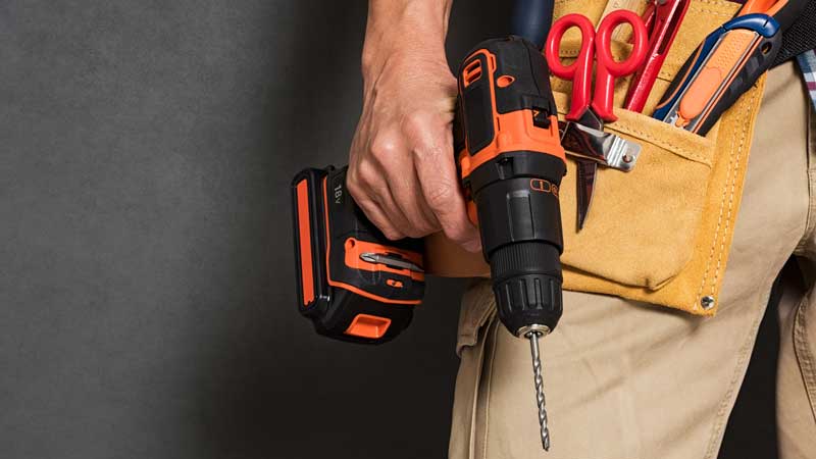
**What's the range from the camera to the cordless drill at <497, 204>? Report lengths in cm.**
75.6 cm

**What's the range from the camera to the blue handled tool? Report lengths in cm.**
80.6 cm

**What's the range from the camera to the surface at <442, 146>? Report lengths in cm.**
79.4 cm

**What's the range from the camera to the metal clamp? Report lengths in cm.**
80.6 cm

